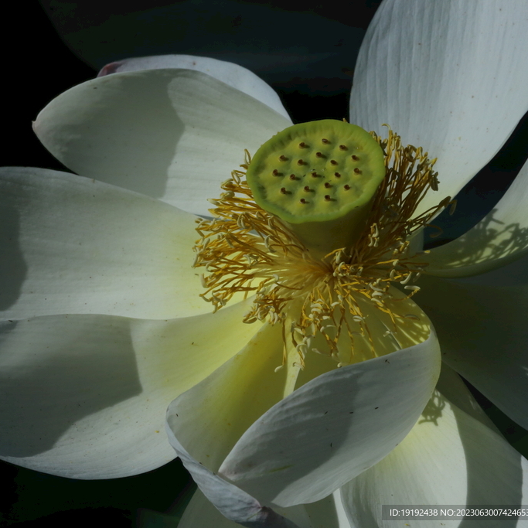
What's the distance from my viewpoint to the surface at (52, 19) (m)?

roughly 0.278 m

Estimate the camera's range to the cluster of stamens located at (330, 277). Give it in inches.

roughly 9.7 in

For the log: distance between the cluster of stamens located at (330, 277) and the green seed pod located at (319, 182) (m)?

roughly 0.027 m

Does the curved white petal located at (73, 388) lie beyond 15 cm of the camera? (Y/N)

Y

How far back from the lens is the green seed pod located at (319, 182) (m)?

roughly 0.235 m

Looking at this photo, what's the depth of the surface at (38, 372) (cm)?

roughly 23.0 cm

